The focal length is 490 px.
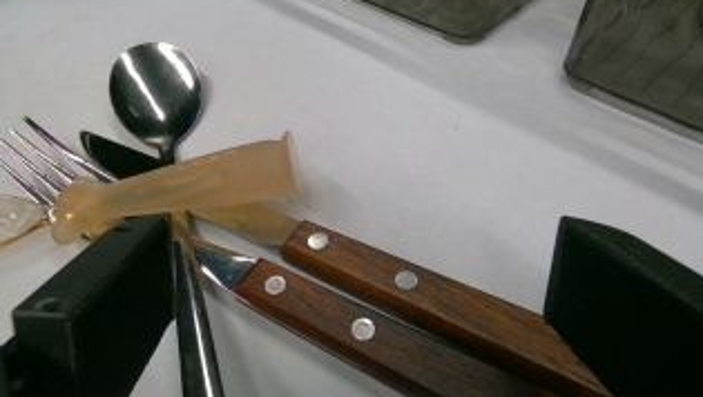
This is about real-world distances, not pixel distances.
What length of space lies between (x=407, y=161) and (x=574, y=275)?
3.41 inches

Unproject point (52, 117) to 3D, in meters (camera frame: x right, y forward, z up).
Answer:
(-0.127, 0.195, 0.035)

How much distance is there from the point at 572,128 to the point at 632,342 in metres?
0.116

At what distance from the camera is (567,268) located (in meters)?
0.091

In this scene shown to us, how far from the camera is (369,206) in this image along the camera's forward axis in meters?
0.157

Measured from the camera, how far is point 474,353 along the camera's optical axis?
0.117 m

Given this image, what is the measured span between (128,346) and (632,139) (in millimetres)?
169

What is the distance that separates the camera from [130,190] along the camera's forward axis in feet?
0.473

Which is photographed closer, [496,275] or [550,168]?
[496,275]

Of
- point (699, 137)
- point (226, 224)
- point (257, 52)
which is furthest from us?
point (257, 52)

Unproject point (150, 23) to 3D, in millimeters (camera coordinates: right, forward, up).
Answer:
(-104, 242, 90)

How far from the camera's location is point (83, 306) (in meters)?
0.059

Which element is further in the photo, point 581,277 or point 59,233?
point 59,233

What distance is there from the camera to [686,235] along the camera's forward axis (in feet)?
0.477

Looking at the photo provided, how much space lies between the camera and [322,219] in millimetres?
154

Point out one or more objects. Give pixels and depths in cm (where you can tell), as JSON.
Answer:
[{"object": "translucent plastic spoon", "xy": [175, 190], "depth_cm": 14.4}, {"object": "metal spoon", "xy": [155, 88], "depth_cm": 18.8}, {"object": "fork", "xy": [63, 172]}]

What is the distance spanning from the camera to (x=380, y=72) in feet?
0.667

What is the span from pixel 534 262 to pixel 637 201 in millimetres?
41
